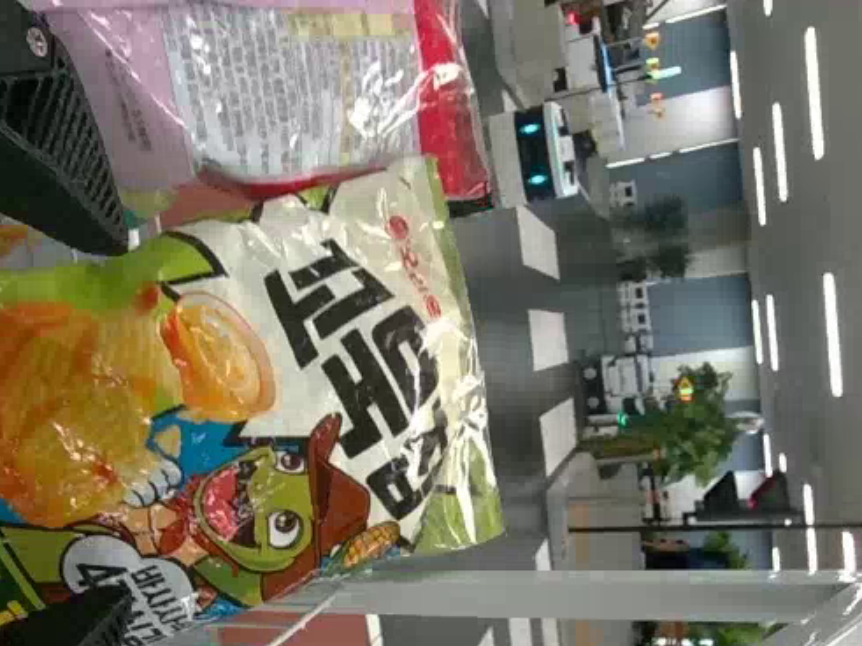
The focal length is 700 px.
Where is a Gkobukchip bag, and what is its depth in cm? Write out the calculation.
Position in the image: (280, 336)
Endpoints: (140, 247), (182, 628)
Apparent span = √((182 - 140)² + (628 - 247)²) = 383 px
True span ≈ 13.0 cm
Depth = focal length × true span / apparent span = 700 × 13.0 / 383 = 23.8 cm
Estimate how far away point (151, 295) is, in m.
0.222
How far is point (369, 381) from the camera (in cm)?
25.8
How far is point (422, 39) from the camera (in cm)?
28.2
